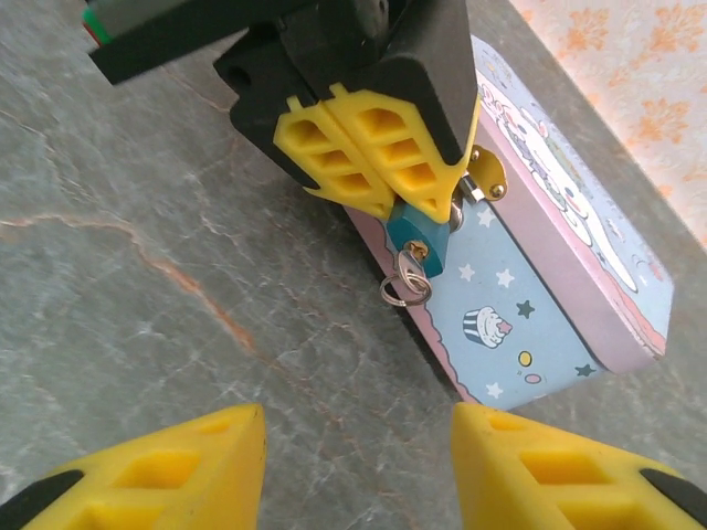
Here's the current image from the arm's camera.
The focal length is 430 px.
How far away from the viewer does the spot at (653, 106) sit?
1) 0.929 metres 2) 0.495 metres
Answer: 2
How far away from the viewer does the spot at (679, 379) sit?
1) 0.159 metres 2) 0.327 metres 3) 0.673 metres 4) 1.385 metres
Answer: 2
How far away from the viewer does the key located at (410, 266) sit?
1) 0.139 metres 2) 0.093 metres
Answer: 1
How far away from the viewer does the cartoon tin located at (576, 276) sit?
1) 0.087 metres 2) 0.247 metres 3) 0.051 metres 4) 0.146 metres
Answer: 4
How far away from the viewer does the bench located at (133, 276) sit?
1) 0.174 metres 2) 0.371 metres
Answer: 1
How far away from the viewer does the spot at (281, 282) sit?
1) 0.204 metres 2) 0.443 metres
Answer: 1
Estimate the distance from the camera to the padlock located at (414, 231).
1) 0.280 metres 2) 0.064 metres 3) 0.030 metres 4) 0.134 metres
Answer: 4
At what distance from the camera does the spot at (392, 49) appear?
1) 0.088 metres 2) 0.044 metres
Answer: 1
